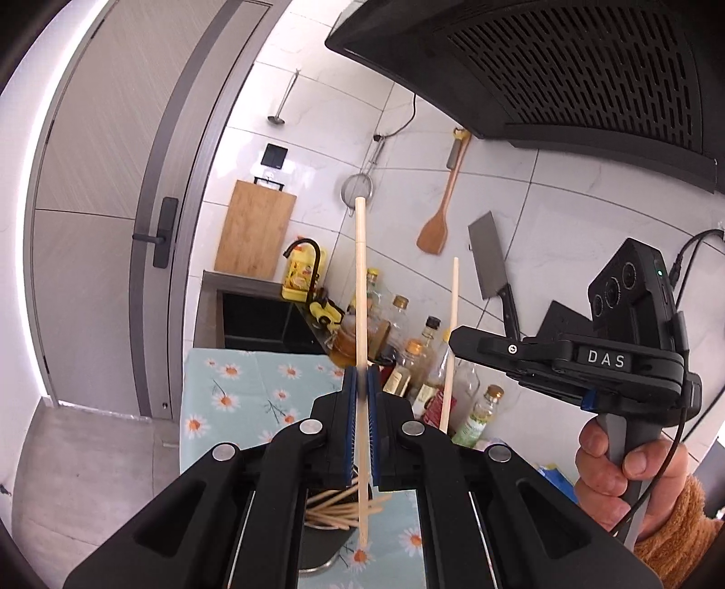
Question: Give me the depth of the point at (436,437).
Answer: 74 millimetres, roughly.

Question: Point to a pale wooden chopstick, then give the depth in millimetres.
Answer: (360,281), 129 millimetres

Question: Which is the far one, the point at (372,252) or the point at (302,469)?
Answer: My answer is the point at (372,252).

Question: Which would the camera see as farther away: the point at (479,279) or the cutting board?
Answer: Farther: the cutting board

